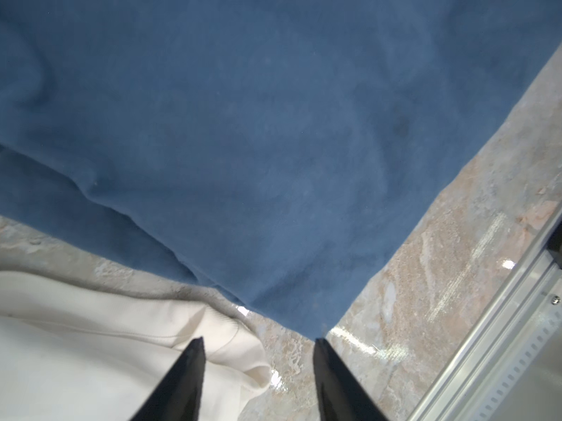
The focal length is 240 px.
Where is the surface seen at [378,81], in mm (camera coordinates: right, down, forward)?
(52, -66, 135)

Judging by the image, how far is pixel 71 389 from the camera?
0.100 metres

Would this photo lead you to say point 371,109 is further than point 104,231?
Yes

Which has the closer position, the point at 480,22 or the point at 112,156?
the point at 112,156

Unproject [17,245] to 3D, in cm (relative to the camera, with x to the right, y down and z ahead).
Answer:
(-12.5, 1.5, 10.0)

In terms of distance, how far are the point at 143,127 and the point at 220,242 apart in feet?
0.206

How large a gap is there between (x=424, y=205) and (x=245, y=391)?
17.5 centimetres

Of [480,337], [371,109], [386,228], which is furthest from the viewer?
[480,337]

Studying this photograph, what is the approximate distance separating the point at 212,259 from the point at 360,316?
135mm

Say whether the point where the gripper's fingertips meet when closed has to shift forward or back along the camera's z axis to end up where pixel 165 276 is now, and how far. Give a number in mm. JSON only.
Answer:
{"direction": "forward", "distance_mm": 31}

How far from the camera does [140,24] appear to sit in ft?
0.305

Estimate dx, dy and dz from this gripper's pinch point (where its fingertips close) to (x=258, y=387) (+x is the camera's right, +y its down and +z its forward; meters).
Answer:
(-0.008, 0.063, 0.066)

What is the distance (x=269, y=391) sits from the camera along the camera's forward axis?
18.0cm

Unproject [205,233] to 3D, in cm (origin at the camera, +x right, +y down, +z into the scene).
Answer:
(-4.0, 1.1, 11.9)

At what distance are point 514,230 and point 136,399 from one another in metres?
0.312

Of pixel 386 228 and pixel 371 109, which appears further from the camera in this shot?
pixel 386 228

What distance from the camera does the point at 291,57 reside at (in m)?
0.117

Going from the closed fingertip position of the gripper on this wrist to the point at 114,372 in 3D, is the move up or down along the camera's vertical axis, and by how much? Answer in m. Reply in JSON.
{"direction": "down", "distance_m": 0.024}

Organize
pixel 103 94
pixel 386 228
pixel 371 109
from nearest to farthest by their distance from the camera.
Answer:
pixel 103 94, pixel 371 109, pixel 386 228

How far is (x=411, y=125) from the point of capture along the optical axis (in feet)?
0.490

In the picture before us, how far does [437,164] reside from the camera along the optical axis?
6.65 inches

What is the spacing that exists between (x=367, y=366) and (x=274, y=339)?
4.05 inches

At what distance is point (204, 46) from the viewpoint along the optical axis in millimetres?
103

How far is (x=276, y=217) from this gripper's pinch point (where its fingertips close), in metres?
0.060

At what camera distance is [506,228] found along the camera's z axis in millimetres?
224

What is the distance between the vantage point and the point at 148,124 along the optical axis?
0.102 metres

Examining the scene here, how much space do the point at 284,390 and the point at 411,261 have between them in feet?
0.453
